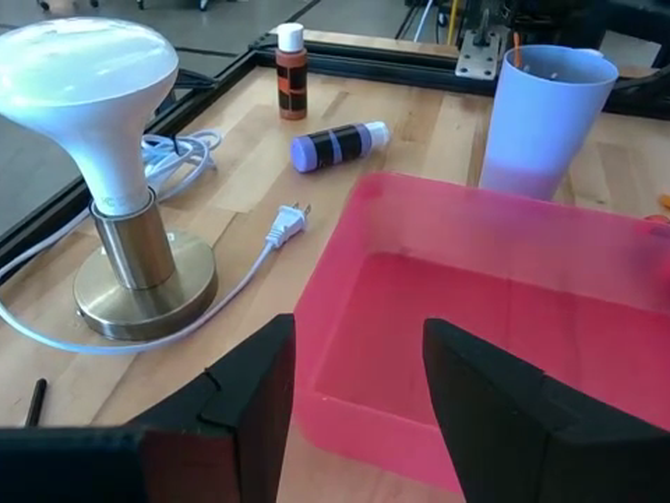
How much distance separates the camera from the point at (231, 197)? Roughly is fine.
~41 centimetres
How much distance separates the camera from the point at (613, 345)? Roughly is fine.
~30 centimetres
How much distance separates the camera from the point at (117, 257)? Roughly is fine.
~28 centimetres
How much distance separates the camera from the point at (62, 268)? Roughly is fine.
~34 centimetres
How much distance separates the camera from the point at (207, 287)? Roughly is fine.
~31 centimetres
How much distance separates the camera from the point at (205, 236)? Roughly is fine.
~37 centimetres
